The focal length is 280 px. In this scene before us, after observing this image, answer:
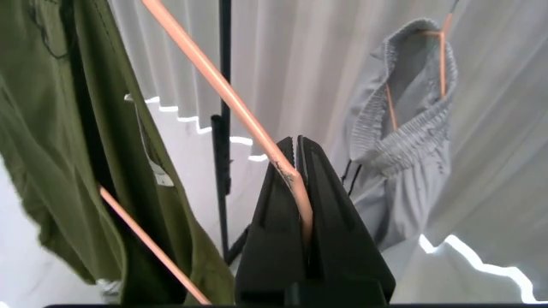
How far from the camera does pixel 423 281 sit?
1.177 metres

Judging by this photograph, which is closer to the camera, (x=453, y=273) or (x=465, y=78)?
(x=465, y=78)

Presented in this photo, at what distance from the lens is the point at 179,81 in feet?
5.103

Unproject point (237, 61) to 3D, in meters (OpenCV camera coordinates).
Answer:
(-0.158, -0.434, 1.277)

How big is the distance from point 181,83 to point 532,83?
58.96 inches

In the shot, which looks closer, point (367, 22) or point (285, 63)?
point (367, 22)

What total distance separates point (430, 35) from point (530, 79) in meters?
0.692

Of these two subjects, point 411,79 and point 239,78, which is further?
point 239,78

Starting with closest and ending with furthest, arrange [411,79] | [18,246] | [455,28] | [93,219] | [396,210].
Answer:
[93,219], [396,210], [411,79], [455,28], [18,246]

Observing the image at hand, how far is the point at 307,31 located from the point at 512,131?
2.522 feet

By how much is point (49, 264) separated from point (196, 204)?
1.944ft

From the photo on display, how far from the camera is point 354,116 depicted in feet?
1.707

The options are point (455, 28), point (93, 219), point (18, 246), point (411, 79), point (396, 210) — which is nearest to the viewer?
point (93, 219)

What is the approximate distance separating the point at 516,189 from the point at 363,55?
740mm

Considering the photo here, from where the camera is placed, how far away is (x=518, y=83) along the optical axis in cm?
78.9

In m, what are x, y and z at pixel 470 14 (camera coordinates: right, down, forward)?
(0.557, -0.391, 0.753)

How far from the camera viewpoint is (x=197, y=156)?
1526mm

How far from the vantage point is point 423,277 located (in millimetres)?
1193

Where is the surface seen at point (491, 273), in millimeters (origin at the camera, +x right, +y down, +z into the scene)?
(1017, 552, 1246)

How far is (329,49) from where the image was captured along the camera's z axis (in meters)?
1.030

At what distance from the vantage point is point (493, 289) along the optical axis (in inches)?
47.04

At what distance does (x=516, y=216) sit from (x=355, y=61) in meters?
0.861

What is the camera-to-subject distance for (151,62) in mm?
1558
